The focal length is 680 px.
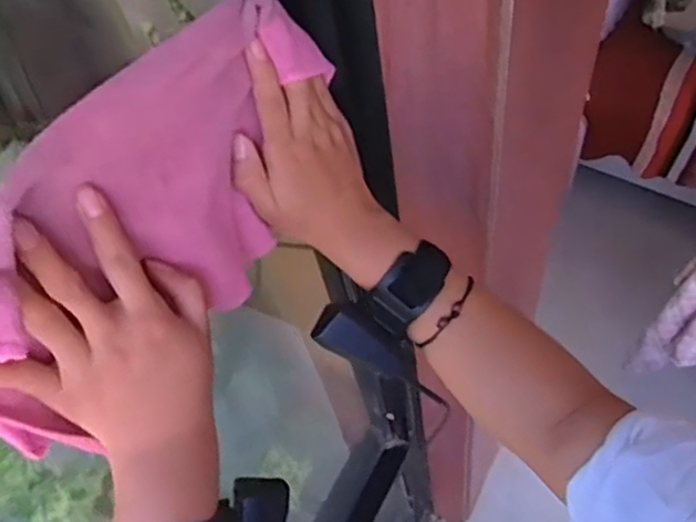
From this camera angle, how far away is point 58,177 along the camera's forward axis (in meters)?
0.32

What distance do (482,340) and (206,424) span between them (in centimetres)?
19.3

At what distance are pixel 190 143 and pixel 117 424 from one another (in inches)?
5.85

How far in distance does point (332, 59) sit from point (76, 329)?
8.47 inches

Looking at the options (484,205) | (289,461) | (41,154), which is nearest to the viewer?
(41,154)

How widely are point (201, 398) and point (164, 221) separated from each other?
0.319 feet

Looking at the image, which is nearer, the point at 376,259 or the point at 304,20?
the point at 304,20

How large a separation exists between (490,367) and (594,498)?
12.0 cm

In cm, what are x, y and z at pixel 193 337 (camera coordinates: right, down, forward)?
(-8.1, 4.1, 37.8)

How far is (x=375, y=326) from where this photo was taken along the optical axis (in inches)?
18.29

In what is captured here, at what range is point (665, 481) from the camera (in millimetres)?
337

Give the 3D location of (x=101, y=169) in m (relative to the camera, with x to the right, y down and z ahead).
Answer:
(-0.113, -0.043, 0.335)

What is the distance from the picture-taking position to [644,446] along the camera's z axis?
364 millimetres

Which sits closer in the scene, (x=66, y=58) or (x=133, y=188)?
(x=133, y=188)

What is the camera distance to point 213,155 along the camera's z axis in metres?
0.40

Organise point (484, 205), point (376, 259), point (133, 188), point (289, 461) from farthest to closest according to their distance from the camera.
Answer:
point (289, 461)
point (484, 205)
point (376, 259)
point (133, 188)

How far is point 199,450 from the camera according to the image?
0.38 m

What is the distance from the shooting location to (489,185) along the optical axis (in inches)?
19.88

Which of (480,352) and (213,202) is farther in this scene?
(480,352)

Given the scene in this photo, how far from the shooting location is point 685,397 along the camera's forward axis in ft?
7.16

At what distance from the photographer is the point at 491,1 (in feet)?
1.16

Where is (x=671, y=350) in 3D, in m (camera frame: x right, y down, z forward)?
(0.986, 0.274, 1.960)

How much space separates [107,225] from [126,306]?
0.140 feet
